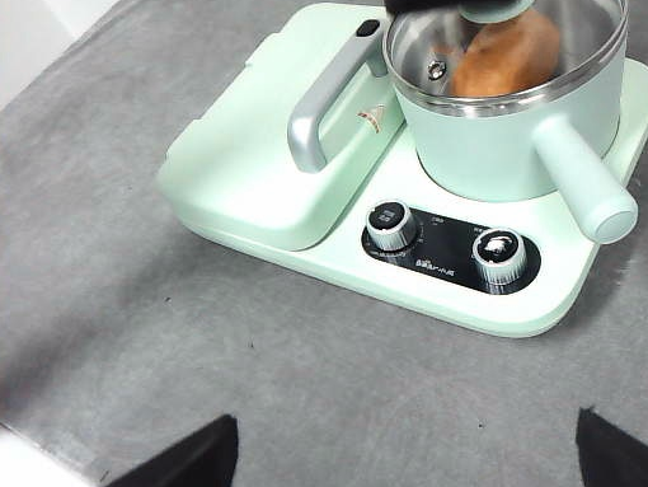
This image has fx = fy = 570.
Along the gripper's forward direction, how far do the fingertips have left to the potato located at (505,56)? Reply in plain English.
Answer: The gripper's remaining advance to be level with the potato located at (505,56) is 29.6 centimeters.
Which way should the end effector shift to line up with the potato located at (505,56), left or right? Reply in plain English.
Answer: In this image, the potato located at (505,56) sits on the gripper's right.
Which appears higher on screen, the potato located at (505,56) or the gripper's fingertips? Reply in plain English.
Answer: The potato located at (505,56) is higher in the 2D image.
